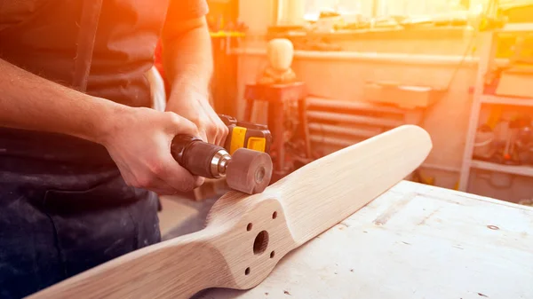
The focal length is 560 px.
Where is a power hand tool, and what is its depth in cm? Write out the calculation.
Pixel: (230, 157)
Endpoints: (171, 150), (271, 160)
Span in the image = sqrt((271 - 171)^2 + (160 - 150)^2) = 100 px
Physical span ≈ 13.3 cm
Depth = focal length * physical span / span in the image = 560 * 13.3 / 100 = 74.5 cm
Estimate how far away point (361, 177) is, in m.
0.946
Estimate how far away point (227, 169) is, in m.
0.723
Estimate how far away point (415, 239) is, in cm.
85.1
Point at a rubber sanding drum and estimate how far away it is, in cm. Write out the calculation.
Pixel: (249, 171)
Endpoints: (226, 176), (272, 166)
Span in the image = sqrt((272 - 226)^2 + (176 - 166)^2) = 47 px
Physical span ≈ 6.1 cm
Depth = focal length * physical span / span in the image = 560 * 6.1 / 47 = 72.7 cm
